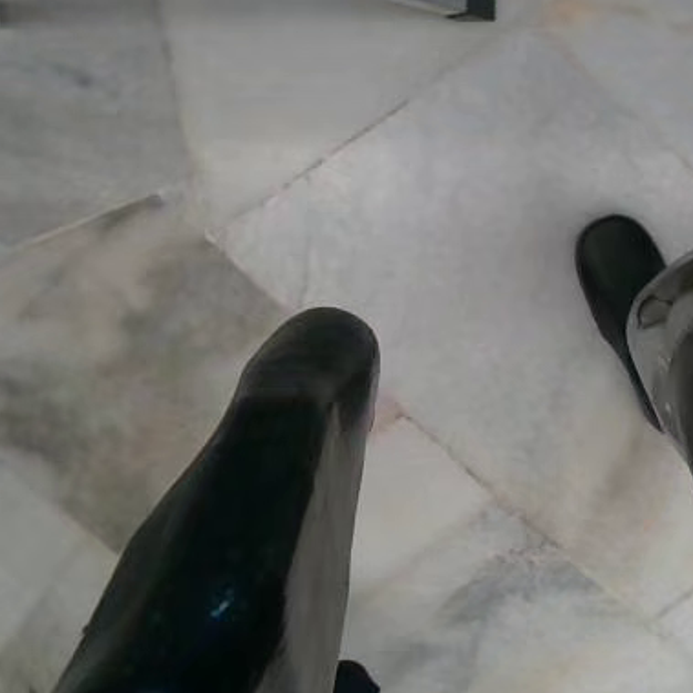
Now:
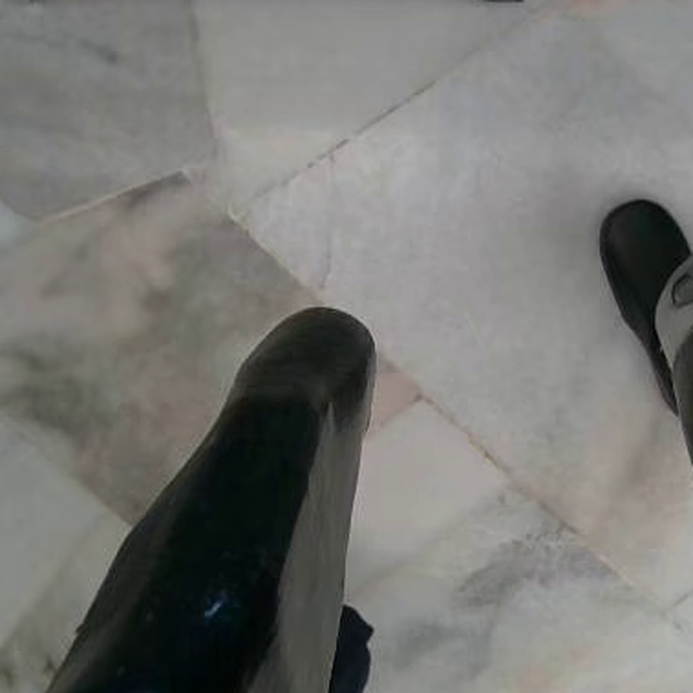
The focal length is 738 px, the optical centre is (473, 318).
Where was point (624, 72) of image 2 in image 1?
[596, 89]
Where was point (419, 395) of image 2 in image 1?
[400, 413]
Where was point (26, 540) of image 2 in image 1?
[6, 567]
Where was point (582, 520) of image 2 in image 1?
[564, 534]
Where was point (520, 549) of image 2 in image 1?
[503, 564]
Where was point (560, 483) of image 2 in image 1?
[542, 498]
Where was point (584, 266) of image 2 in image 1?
[560, 281]
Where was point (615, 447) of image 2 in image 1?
[595, 460]
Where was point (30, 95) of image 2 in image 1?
[3, 120]
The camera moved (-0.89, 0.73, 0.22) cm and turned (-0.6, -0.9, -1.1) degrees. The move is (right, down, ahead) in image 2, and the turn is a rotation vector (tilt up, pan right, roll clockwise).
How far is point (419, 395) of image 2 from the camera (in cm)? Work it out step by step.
Same point in image 1: (400, 413)
Lens distortion: small
Corrected for the turn = (400, 413) rotated by (0.6, 0.9, 1.1) degrees = (410, 404)
Shift in x = 410 - 419 = -9 px, too small to triangulate
Depth by eye ≈ 64.3 cm
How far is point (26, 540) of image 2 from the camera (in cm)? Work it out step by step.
Same point in image 1: (6, 567)
Lens distortion: too large to triangulate
Depth by eye ≈ 71.0 cm
